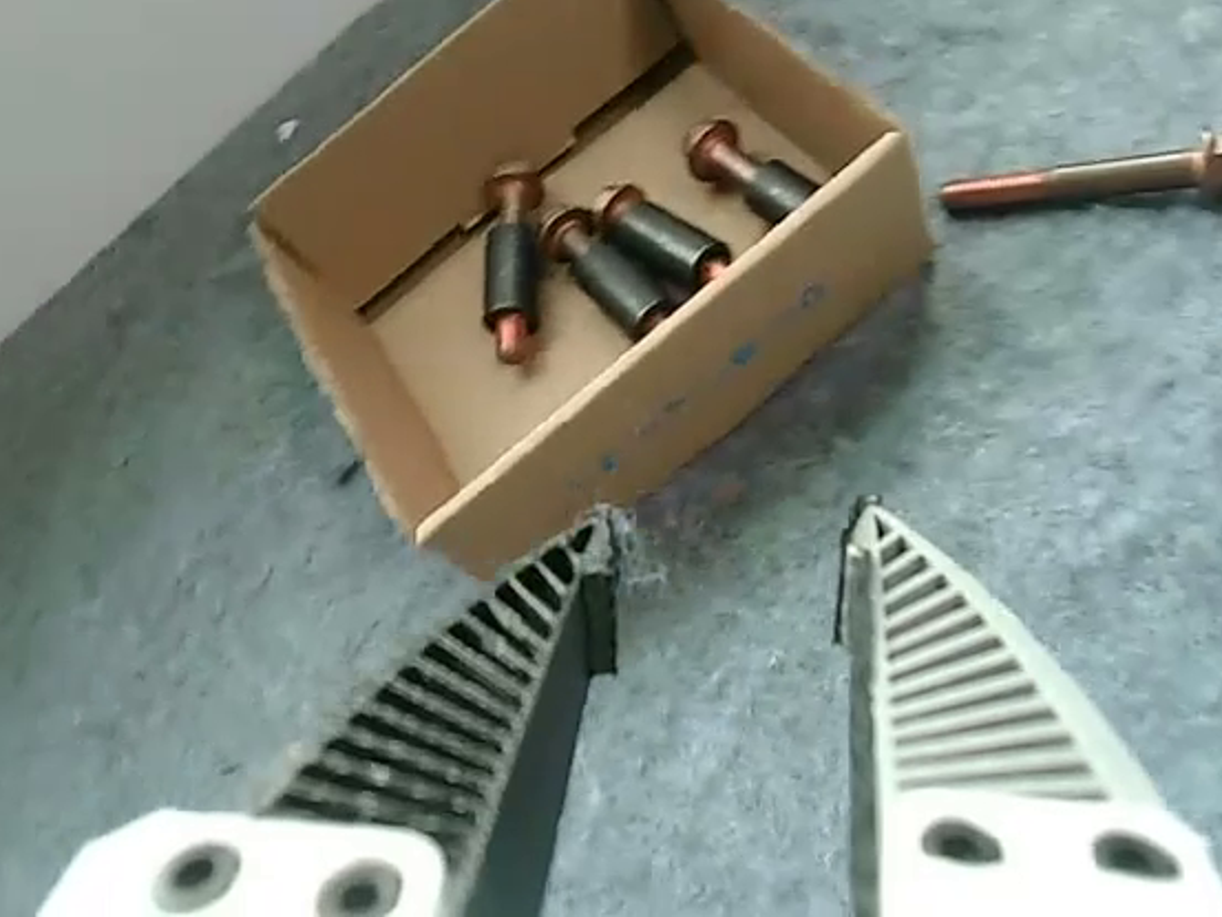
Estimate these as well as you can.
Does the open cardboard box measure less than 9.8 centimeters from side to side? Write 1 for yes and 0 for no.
0

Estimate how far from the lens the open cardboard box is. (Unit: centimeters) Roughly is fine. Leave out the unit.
25

